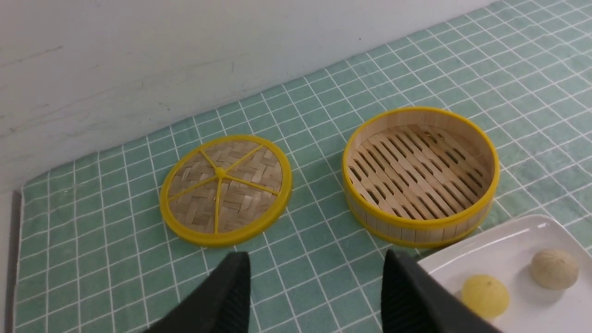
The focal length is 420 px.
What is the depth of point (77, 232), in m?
0.73
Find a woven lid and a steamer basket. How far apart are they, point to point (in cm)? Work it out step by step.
Woven lid: pixel (227, 188), depth ≈ 69.2 cm
Steamer basket: pixel (422, 163), depth ≈ 66.8 cm
Gap in the image plane ≈ 31.9 cm
Depth gap = 69.2 − 66.8 = 2.4 cm
Distance = √(gap in the image plane² + depth gap²) = √(31.9² + 2.4²) = 32.0 cm
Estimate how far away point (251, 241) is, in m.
0.66
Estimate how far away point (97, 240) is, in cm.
71.4
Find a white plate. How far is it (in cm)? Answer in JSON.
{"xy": [494, 253], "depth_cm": 57.7}
